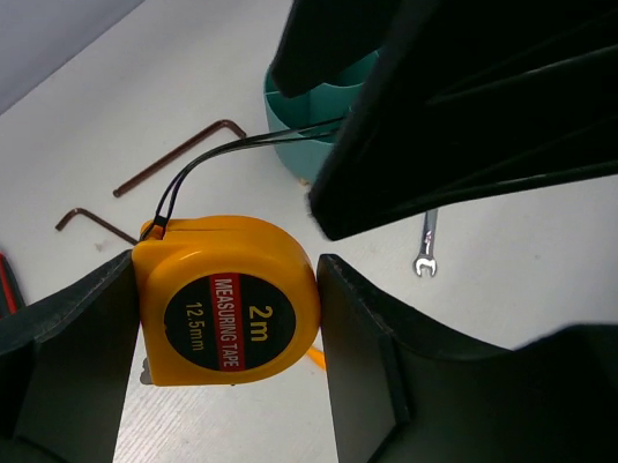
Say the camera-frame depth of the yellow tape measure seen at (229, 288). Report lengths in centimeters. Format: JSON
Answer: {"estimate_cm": 12.6}
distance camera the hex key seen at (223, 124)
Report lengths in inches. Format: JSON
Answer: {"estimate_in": 20.7}
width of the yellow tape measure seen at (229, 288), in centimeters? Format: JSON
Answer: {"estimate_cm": 5.1}
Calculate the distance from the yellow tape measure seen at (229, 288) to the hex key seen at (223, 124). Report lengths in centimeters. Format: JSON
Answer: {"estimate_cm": 42.0}
